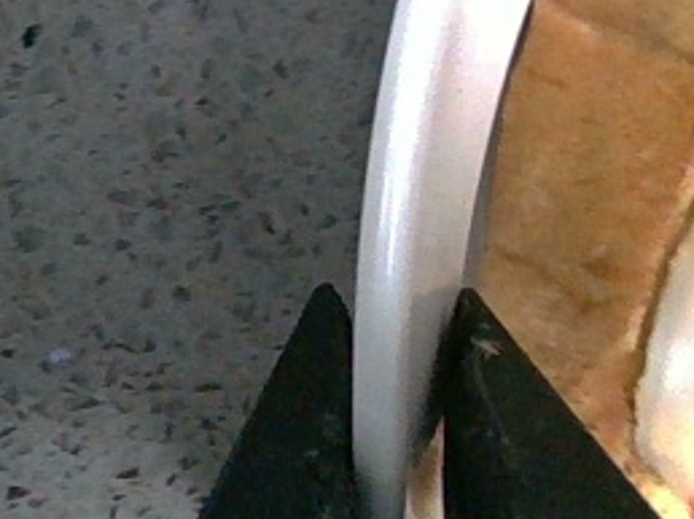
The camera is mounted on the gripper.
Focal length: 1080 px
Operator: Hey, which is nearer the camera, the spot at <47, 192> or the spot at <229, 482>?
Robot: spot at <229, 482>
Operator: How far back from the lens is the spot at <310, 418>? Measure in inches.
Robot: 3.1
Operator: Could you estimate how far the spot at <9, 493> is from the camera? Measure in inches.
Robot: 4.5
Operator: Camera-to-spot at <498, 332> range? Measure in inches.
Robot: 3.7
